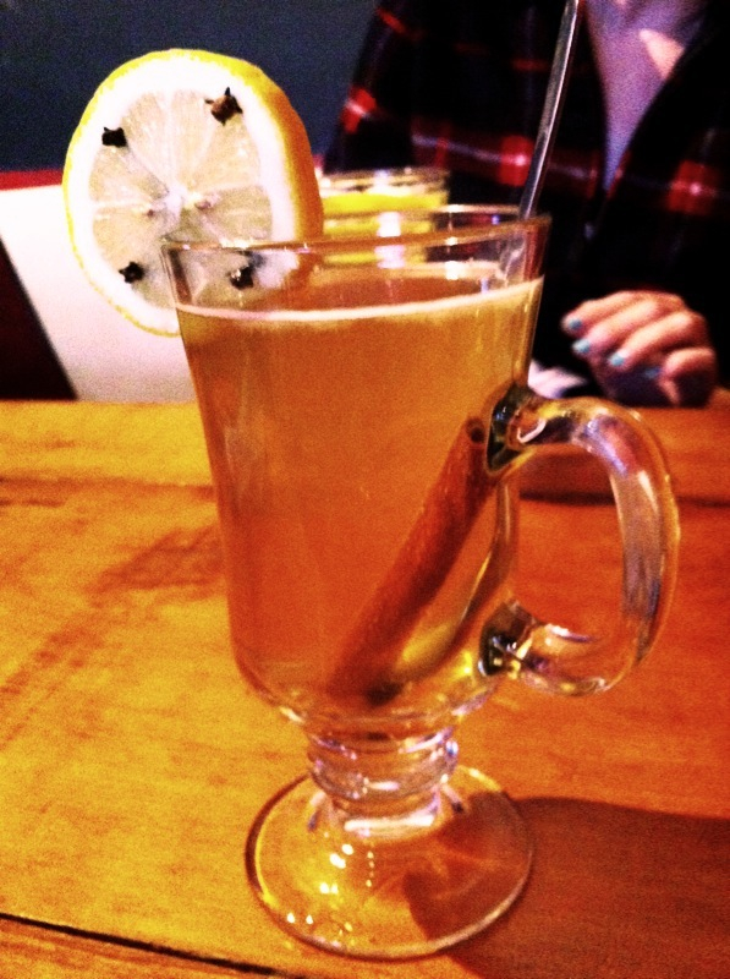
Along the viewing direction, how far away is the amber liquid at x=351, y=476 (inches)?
10.7 inches
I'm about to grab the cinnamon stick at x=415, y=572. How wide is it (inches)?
0.4 inches
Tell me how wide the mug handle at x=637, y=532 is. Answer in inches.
1.5 inches
